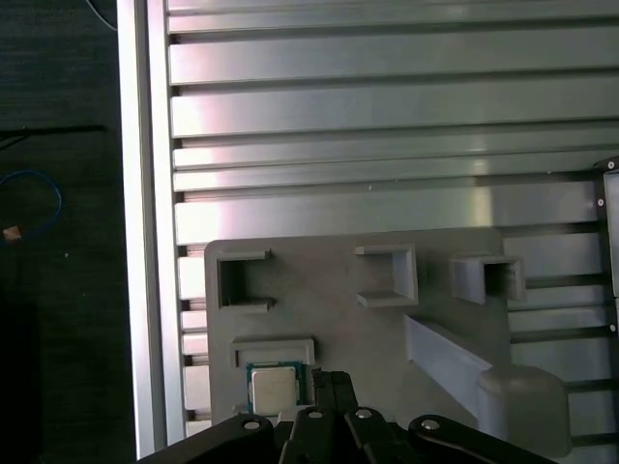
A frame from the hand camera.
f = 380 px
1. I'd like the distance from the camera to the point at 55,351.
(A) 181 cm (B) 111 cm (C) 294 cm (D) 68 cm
B
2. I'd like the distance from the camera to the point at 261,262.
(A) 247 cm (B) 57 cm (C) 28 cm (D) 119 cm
C
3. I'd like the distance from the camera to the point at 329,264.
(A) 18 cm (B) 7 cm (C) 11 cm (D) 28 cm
D
